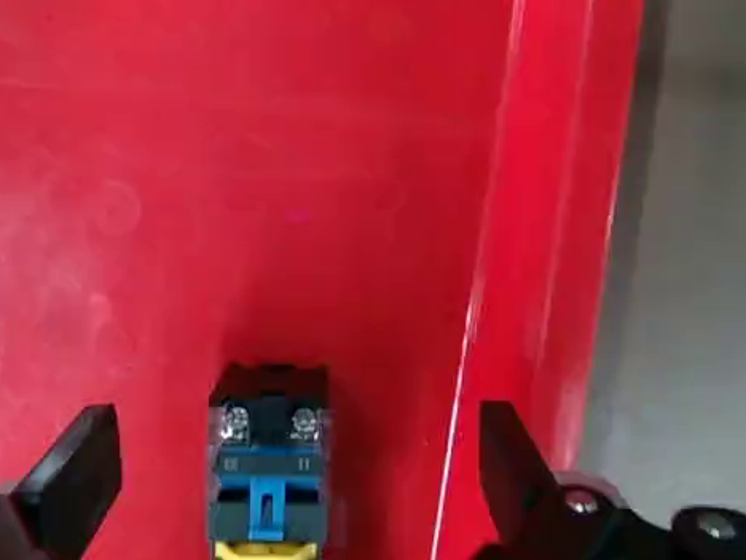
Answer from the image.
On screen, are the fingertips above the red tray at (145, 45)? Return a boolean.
false

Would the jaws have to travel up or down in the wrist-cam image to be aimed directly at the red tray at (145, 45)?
up

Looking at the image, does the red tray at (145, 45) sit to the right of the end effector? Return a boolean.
false

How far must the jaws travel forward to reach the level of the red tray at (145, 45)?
3.5 cm

